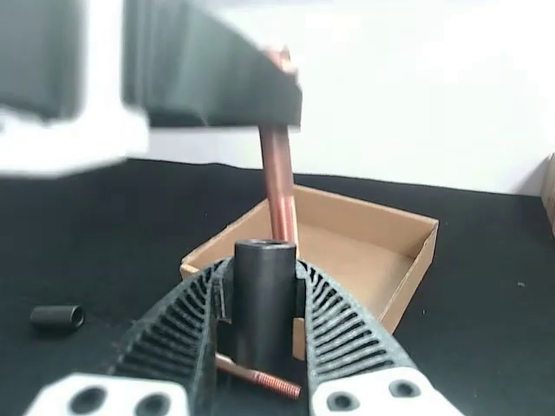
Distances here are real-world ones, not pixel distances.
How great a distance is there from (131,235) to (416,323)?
12.98 inches

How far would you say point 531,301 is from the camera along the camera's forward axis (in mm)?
311

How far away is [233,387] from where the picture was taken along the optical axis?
0.882 ft

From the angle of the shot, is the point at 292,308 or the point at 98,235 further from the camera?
the point at 98,235

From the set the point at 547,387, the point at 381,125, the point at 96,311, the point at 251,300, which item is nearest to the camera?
the point at 251,300

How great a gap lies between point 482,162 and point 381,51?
171 millimetres

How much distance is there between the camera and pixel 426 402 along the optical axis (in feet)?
0.243

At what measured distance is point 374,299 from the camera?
0.328 m

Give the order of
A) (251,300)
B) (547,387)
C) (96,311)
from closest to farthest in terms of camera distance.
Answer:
(251,300), (547,387), (96,311)

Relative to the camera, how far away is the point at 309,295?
0.364ft

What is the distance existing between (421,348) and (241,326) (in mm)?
211

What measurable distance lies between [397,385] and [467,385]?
0.214 meters

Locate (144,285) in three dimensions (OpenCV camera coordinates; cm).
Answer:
(-12.4, 8.1, 38.2)

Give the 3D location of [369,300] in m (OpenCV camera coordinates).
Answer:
(0.081, 0.082, 0.328)

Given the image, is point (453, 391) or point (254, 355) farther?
point (453, 391)

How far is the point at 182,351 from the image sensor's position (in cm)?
8.8

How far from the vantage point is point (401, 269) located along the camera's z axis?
0.360m

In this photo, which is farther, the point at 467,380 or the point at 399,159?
the point at 399,159

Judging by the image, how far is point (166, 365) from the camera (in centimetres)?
8.5

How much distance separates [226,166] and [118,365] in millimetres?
556

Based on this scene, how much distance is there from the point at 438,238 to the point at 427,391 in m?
0.354

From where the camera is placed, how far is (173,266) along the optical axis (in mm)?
405

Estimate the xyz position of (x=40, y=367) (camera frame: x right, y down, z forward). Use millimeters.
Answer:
(-180, 128, 305)
